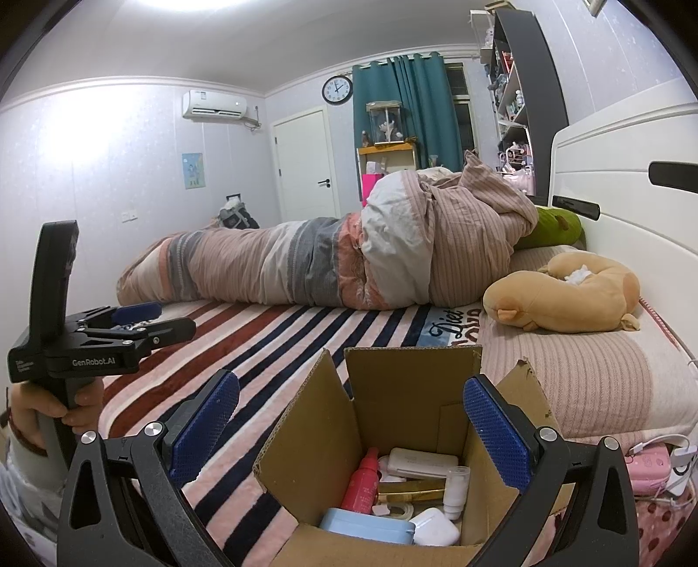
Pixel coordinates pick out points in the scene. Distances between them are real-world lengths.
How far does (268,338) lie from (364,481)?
1.560 feet

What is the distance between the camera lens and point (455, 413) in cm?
24.0

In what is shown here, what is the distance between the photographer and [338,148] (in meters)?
2.94

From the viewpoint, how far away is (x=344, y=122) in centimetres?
275.7

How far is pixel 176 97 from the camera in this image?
72.42 inches

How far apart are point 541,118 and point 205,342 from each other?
173.3cm

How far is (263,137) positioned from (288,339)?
3557 mm

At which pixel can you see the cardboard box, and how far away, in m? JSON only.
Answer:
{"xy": [392, 441], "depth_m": 0.286}

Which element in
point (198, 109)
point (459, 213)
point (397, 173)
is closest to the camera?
point (459, 213)

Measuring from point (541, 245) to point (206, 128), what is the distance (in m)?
3.30

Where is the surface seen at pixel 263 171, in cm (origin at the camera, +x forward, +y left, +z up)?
(321.3, 114.9, 170.0)

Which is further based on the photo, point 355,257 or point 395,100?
point 395,100

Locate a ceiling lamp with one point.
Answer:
(209, 4)

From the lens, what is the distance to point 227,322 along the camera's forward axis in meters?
0.75

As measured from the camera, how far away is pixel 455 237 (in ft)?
1.82

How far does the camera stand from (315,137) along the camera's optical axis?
2982 millimetres

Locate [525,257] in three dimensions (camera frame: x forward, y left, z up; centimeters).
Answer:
(62.5, -49.4, 11.3)

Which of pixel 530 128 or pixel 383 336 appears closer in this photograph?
pixel 383 336

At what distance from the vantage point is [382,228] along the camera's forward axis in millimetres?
606
